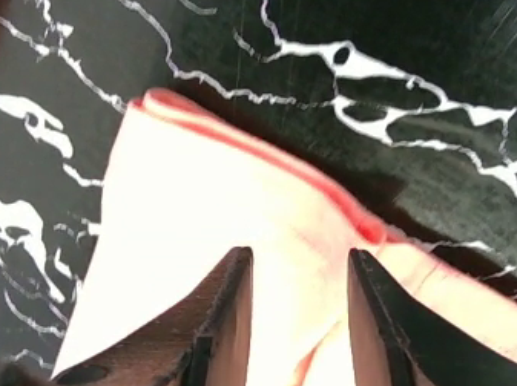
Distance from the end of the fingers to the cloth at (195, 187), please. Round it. 7 cm
